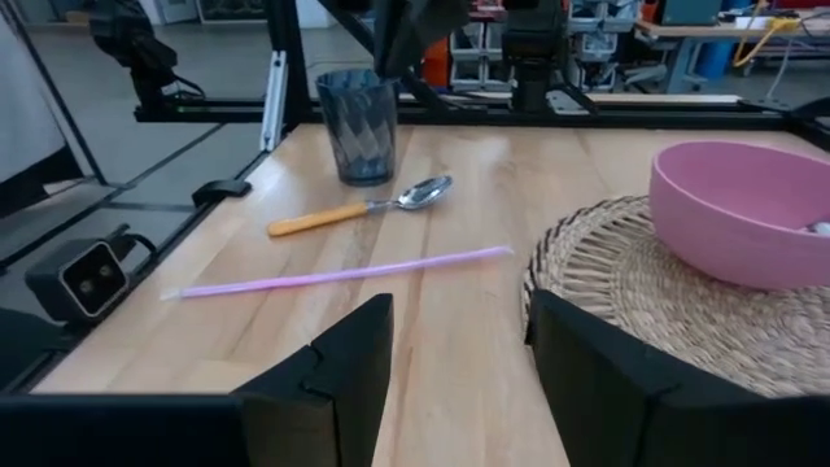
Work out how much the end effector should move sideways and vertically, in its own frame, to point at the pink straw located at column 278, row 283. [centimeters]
Left 12.3 cm, then down 9.8 cm.
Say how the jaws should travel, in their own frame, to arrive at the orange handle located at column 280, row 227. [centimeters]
Left 14.1 cm, then down 7.8 cm, then forward 28.2 cm.
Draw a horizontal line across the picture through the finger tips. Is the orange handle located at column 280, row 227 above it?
Yes.
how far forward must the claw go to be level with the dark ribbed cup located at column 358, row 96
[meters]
Approximately 0.350 m.
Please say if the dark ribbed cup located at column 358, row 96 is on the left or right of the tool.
Left.
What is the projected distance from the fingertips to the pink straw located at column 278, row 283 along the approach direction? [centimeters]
Approximately 20.6 cm.
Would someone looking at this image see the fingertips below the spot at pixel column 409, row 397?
No.
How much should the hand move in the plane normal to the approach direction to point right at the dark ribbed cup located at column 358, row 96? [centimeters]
Left 7.0 cm, then up 3.9 cm.
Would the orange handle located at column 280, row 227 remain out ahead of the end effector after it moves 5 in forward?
Yes.
